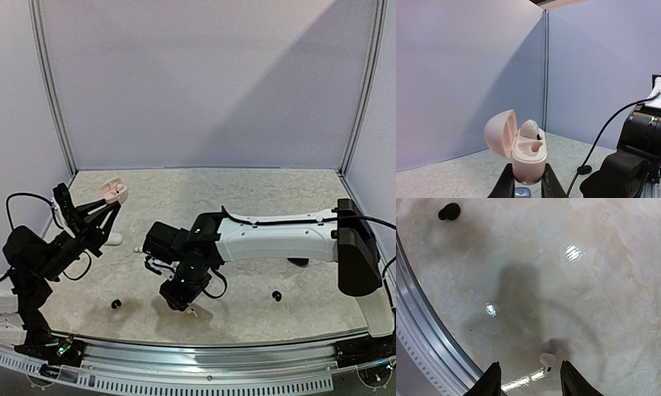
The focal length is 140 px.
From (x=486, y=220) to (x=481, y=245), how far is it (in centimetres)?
2.7

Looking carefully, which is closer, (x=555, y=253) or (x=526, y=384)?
(x=555, y=253)

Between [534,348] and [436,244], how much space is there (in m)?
0.163

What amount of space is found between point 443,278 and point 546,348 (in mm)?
139

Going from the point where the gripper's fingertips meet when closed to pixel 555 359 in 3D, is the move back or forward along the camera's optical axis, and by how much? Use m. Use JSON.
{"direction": "forward", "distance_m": 0.048}

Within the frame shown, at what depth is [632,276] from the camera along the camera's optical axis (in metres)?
0.115

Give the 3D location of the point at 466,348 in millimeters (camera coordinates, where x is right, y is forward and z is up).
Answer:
(-76, 154, -63)

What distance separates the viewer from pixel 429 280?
14.4 cm

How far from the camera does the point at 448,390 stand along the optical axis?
0.180 m

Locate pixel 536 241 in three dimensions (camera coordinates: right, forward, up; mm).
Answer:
(6, 122, 49)

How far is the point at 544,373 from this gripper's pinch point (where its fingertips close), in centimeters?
6.8

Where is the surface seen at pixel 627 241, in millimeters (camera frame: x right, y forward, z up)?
(97, 109, 55)

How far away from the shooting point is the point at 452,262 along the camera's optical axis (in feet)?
0.443

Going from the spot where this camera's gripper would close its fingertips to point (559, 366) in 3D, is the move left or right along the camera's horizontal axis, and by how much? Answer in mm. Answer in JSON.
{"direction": "right", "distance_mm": 33}

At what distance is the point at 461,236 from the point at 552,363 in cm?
16.7

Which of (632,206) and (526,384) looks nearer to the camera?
(632,206)

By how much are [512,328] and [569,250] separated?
9.4cm

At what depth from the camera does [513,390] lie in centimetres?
15.9

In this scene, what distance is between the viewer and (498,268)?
0.130 meters

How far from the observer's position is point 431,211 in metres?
0.126

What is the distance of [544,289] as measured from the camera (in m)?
0.129

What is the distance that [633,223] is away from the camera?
0.341ft

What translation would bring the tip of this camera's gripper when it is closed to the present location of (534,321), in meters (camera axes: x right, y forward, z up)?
(0.004, 0.043, 0.028)

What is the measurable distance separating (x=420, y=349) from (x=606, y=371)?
0.887ft
